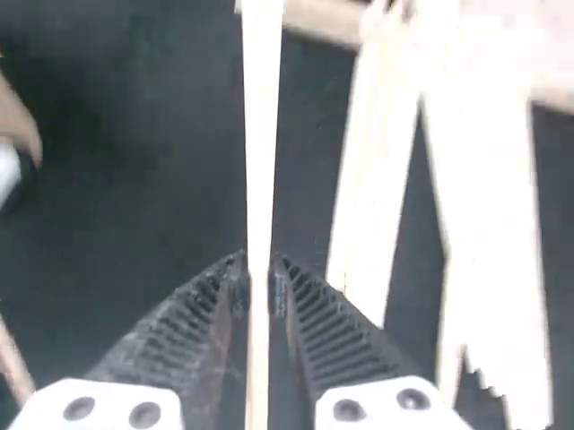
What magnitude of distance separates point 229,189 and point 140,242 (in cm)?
4.7

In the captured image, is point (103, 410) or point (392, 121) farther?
point (392, 121)

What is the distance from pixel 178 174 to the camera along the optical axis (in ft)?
0.617

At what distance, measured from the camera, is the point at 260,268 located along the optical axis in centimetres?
12.9

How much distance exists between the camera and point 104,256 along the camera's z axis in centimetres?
18.5

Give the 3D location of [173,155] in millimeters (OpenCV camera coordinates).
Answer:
(-50, -25, 188)

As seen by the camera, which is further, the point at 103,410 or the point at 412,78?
the point at 412,78

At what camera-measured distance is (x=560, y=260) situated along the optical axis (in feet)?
0.674

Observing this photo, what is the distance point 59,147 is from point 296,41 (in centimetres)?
11.8

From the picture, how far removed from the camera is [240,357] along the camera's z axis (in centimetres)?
18.8

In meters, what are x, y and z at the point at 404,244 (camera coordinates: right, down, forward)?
(0.060, 0.017, 0.198)

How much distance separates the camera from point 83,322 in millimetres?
184

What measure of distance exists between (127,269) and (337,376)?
0.429 ft

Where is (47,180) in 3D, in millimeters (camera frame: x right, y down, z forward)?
(-105, -13, 183)

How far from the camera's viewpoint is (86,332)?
18.5 cm

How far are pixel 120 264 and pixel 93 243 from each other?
0.050 feet

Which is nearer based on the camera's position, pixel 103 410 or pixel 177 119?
pixel 103 410

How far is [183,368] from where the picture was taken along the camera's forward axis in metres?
0.085

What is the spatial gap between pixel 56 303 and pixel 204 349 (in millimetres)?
126

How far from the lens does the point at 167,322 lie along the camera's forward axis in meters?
0.097

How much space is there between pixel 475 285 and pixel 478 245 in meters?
0.019
